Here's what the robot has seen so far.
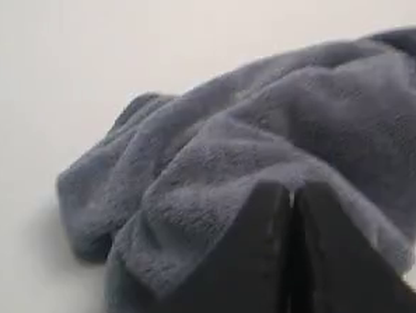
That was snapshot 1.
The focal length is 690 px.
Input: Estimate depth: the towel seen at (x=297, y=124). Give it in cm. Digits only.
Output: 42.7
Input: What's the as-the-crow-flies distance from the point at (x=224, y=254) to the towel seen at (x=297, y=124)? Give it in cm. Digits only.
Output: 34.1
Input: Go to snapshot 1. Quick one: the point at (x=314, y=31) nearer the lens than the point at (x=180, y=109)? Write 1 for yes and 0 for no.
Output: 0
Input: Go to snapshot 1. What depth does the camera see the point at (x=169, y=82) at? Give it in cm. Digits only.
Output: 58.4
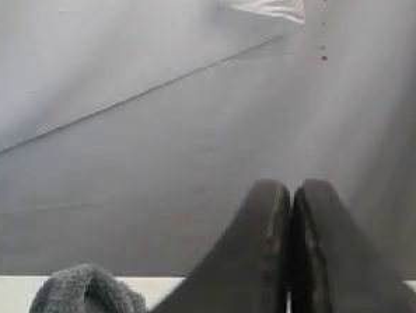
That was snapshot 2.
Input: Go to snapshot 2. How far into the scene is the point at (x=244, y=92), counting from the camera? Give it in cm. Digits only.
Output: 131.0
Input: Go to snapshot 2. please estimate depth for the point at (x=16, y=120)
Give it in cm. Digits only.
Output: 132.2
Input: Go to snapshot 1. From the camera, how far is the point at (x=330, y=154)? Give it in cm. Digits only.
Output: 42.7
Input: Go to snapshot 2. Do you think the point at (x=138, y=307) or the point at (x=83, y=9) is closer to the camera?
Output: point at (x=138, y=307)
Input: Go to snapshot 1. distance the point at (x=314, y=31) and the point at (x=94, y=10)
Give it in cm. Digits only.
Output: 22.0
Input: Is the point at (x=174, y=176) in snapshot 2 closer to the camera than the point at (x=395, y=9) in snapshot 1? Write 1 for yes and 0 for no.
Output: 0
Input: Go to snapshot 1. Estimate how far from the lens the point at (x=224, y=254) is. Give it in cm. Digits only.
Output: 9.1
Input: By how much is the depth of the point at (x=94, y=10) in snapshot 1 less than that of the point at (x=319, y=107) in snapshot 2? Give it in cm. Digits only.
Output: 64.7
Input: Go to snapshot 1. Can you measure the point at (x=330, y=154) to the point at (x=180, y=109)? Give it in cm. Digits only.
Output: 10.9
